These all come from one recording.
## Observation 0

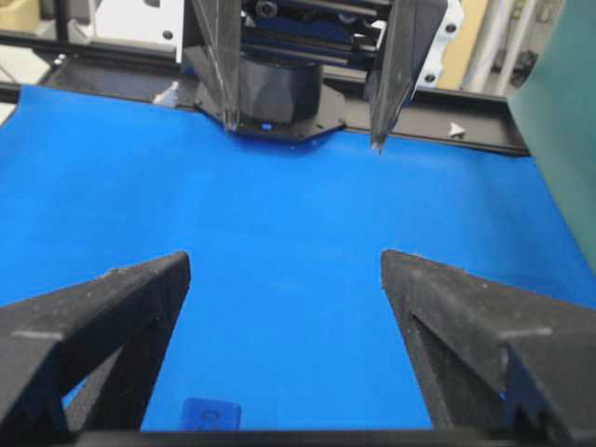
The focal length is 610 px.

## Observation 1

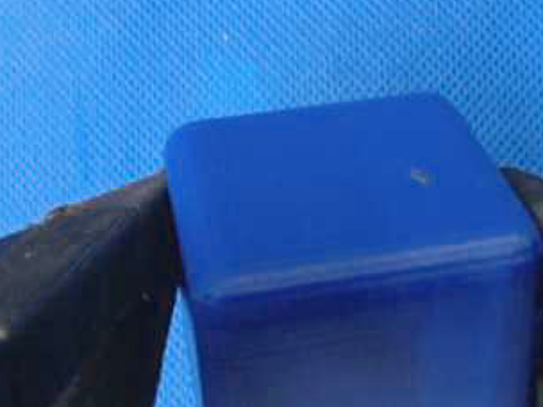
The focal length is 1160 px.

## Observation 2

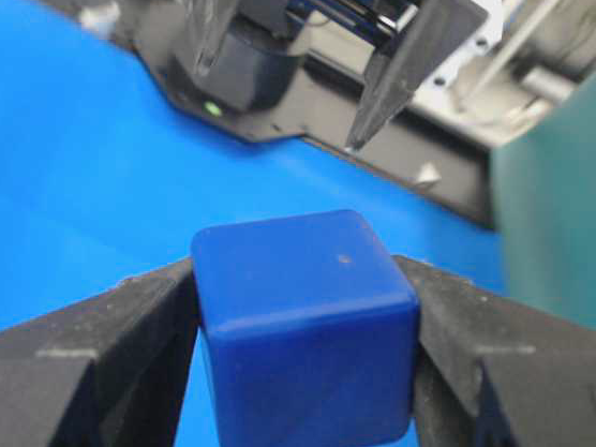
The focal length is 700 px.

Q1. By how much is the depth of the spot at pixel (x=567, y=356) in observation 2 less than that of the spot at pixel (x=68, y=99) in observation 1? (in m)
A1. 0.127 m.

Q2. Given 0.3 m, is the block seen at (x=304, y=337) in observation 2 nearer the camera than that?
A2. Yes.

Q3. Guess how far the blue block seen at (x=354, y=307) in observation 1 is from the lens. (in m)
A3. About 0.118 m.

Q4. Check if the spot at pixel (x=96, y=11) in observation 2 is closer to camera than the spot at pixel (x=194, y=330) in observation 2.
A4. No.

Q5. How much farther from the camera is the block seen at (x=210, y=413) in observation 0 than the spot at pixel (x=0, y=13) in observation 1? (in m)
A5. 0.207 m.

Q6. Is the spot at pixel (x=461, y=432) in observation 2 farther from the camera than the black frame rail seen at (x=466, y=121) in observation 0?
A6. No.

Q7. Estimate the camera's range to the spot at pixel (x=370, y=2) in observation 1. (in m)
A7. About 0.207 m.

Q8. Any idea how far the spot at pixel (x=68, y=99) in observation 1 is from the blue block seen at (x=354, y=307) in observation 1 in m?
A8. About 0.110 m.

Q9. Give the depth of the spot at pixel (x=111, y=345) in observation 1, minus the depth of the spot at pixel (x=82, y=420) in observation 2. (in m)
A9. 0.047 m.

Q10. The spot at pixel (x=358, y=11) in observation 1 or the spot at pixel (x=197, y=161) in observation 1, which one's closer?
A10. The spot at pixel (x=197, y=161) in observation 1.

